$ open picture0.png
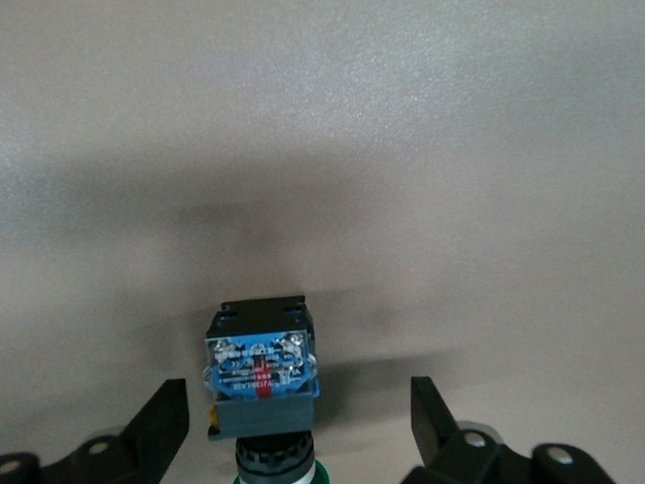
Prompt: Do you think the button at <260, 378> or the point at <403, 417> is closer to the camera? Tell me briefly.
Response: Should be the button at <260, 378>.

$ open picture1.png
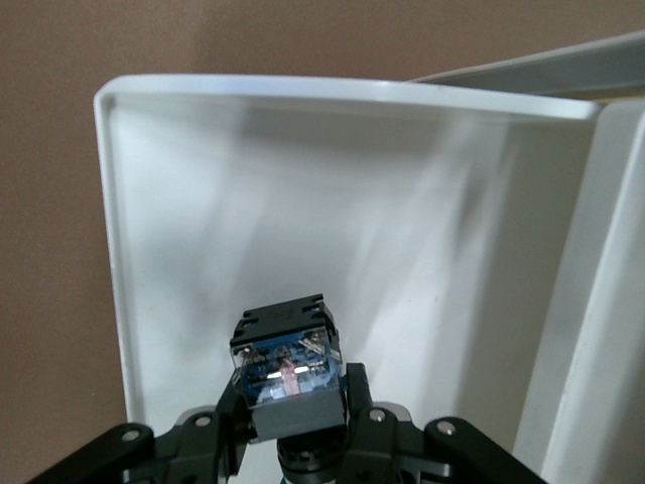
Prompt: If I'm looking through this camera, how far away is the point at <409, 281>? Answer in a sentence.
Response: It's about 193 mm away.

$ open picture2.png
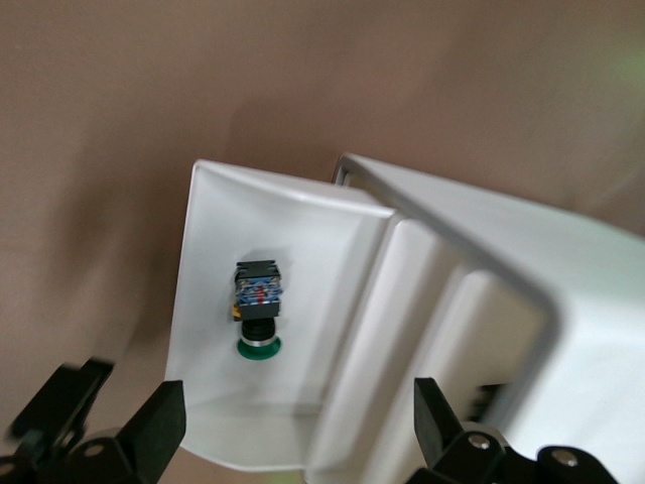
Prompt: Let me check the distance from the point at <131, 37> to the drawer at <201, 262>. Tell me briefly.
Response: About 186 mm.

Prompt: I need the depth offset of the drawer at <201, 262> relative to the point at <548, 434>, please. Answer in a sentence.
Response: My estimate is 127 mm.

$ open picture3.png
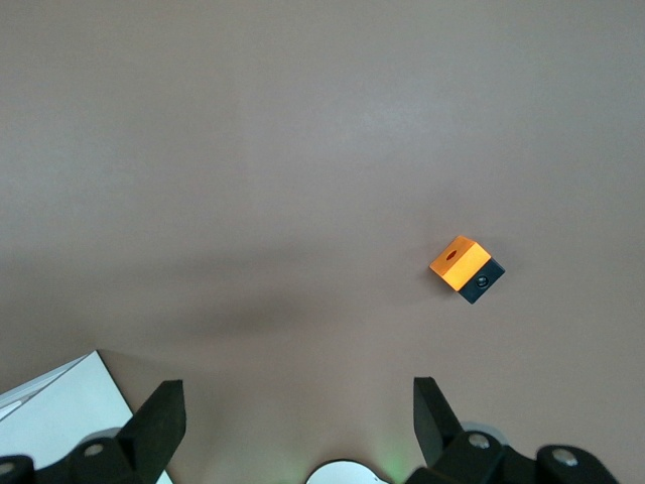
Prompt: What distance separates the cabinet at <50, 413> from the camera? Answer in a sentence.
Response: Its depth is about 527 mm.

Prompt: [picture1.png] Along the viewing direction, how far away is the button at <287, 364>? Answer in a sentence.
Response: The camera is 136 mm from the button at <287, 364>.

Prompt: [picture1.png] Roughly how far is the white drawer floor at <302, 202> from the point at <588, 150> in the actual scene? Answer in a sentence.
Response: It comes to 105 mm.

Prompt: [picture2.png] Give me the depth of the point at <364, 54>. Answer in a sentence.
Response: It's 358 mm away.

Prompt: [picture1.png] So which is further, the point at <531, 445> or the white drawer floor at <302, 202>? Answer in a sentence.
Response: I'd go with the white drawer floor at <302, 202>.

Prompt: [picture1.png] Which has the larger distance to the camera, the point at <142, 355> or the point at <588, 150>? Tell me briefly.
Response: The point at <142, 355>, I'd say.

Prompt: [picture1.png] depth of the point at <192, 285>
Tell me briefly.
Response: 168 mm or so.

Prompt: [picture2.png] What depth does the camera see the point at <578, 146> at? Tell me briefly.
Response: Roughly 470 mm from the viewpoint.

